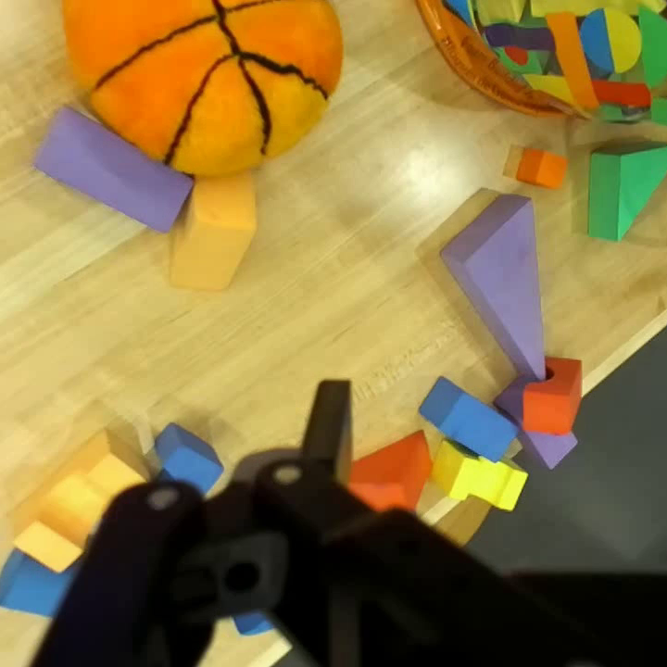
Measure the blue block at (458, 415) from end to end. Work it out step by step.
Actual size ≈ 7.9 cm
Edges: (427, 395), (508, 447)
Size in the image = √((508 - 427)² + (447 - 395)²) = 96 px
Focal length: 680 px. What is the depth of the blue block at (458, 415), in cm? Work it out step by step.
Depth = focal length · actual size / size in the image = 680 · 7.9 / 96 = 56.0 cm
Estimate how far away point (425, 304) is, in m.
0.54
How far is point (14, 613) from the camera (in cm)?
45.7
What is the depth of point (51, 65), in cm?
37.6
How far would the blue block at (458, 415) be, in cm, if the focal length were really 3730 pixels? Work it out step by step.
Depth = focal length · actual size / size in the image = 3730 · 7.9 / 96 = 306.9 cm
